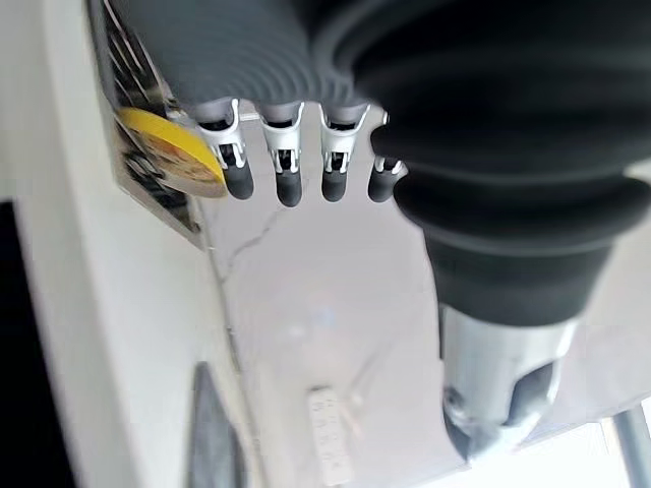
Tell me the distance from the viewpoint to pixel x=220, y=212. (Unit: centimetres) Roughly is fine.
76 centimetres
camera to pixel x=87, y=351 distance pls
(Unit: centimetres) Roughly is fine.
21 centimetres
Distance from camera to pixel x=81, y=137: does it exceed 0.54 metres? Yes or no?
No
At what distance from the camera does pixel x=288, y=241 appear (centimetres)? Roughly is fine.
79 centimetres
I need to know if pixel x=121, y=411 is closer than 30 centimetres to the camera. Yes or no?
Yes
